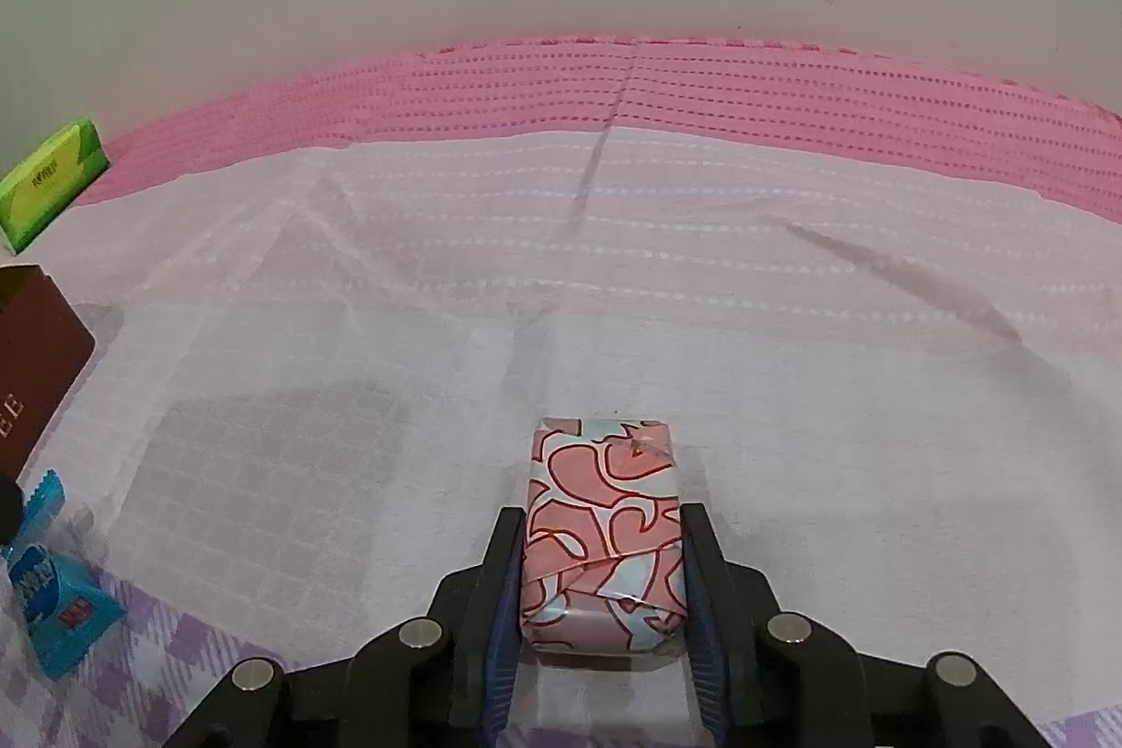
Before I do anything, I need to know how wide the stiff pink packet at pixel <604, 541> is. Report lengths in cm. Answer in JSON. Answer: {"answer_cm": 3.0}
